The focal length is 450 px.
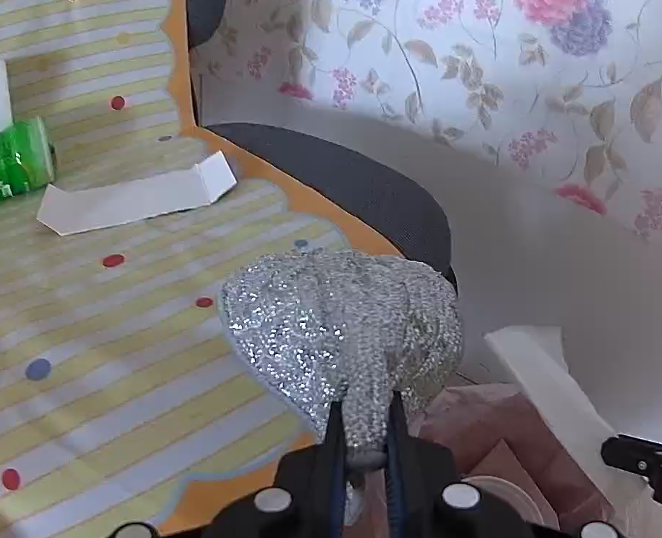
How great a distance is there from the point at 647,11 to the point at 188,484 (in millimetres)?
611

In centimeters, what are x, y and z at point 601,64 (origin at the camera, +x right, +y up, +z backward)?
(31.8, 25.6, -42.6)

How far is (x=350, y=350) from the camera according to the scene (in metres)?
0.126

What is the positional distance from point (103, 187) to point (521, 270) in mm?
555

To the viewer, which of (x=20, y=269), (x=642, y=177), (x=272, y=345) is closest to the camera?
(x=272, y=345)

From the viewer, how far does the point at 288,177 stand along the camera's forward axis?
352mm

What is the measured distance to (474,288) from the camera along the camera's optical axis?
686mm

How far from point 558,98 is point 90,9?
1.770ft

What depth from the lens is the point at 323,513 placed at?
74 mm

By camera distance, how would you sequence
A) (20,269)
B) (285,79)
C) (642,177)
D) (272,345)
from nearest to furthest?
(272,345) < (20,269) < (642,177) < (285,79)

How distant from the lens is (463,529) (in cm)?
6.7

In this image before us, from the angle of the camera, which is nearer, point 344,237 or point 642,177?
point 344,237

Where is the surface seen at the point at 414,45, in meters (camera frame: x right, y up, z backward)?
(0.111, 0.314, -0.561)

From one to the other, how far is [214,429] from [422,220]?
20.9 centimetres

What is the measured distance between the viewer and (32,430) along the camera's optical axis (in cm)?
15.6

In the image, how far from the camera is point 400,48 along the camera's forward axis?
574 mm

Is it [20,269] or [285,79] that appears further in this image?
[285,79]

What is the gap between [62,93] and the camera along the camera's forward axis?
36.0 centimetres

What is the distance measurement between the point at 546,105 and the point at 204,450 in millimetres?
538

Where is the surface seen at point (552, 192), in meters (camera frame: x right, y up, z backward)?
(0.294, 0.108, -0.542)

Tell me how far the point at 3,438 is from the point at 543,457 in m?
0.499

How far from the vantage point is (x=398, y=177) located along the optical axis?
0.366 m

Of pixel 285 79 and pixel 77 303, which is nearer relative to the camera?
pixel 77 303
